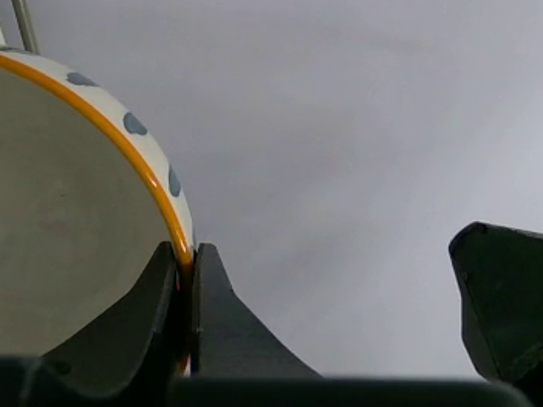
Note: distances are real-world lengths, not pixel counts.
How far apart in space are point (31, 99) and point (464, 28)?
44.6 cm

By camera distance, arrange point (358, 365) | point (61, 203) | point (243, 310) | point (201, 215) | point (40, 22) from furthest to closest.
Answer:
point (358, 365) > point (201, 215) > point (40, 22) > point (61, 203) > point (243, 310)

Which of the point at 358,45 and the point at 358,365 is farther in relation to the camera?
the point at 358,365

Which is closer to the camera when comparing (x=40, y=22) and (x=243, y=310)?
(x=243, y=310)

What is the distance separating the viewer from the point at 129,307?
0.099m

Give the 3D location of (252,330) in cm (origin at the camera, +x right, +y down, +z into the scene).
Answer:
(-0.3, 1.9, 9.1)

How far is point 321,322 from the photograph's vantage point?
63.4cm

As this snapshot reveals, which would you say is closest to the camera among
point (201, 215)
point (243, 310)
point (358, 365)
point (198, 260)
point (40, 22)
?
point (243, 310)

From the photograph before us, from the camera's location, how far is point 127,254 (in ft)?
0.536

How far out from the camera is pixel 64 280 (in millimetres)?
175

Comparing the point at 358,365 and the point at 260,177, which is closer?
the point at 260,177

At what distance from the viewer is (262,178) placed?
571mm

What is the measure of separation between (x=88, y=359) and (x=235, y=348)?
0.77 inches

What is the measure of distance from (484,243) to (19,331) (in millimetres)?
148

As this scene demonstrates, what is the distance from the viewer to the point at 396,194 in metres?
0.575

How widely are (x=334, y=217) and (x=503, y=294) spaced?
371 millimetres

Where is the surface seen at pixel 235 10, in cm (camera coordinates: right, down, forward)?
(-3.1, -16.5, 51.0)

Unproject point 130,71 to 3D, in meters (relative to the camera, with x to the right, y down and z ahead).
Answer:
(-0.126, -0.118, 0.531)

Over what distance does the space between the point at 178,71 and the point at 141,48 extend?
38mm

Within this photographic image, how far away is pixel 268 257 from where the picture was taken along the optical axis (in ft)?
1.985

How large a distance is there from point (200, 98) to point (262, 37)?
7.7cm

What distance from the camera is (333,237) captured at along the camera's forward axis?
594 millimetres

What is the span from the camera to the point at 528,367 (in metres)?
0.235
